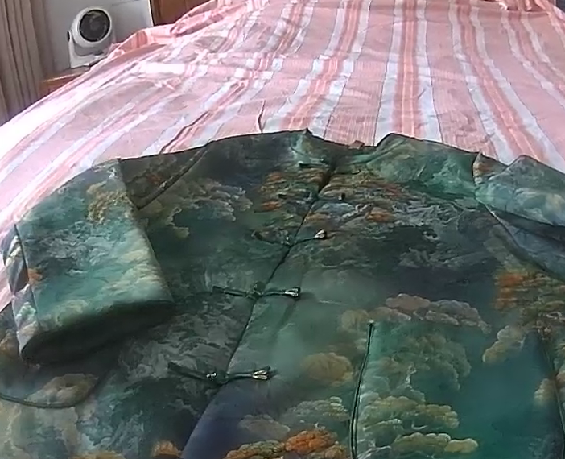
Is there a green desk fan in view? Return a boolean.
False

In the actual world, the white fan at (x=87, y=31) is how far from the spot at pixel (x=41, y=300)?
2.068 m

If I'm looking through this camera, how far away is the spot at pixel (x=44, y=162)?
0.839 m

